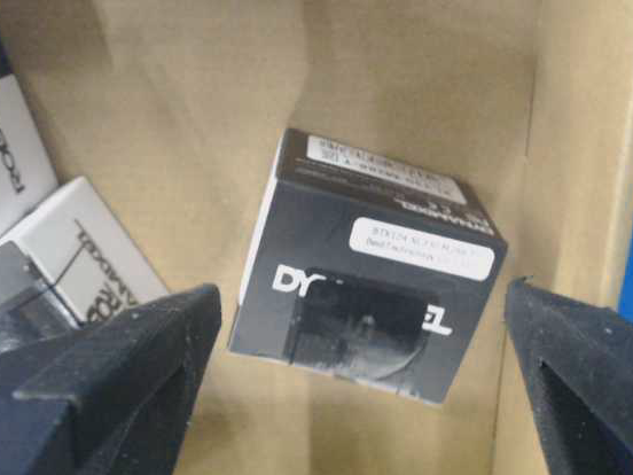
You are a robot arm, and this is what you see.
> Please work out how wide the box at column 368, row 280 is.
Around 0.059 meters across.
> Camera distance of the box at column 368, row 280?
I'd estimate 0.181 meters.
